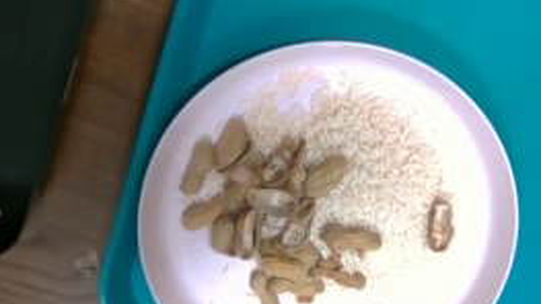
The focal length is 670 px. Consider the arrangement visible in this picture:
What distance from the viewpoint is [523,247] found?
0.349m

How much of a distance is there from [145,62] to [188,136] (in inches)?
1.68

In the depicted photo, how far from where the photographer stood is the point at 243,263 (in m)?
0.345

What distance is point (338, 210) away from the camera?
329 mm

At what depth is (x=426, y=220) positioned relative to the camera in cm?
33.6

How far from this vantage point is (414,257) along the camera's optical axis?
0.342m

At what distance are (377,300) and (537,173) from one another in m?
0.105

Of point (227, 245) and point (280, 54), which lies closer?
point (280, 54)

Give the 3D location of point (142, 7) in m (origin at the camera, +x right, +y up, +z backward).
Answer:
(-0.061, 0.069, -0.328)

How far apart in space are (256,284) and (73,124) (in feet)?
0.408

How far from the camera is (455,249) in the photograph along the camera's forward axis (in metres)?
0.342

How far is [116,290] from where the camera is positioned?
34.7 centimetres

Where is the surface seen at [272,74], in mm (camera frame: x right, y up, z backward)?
(1, 36, -323)

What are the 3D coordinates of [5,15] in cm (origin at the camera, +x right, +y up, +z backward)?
(-12.7, 6.5, -32.5)

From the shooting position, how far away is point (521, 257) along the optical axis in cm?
35.1

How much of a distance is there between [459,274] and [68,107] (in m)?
0.217

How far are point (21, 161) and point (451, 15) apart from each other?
0.737 feet

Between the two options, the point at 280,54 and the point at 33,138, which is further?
the point at 33,138

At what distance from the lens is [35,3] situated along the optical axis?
324mm

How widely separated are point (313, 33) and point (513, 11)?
96 mm
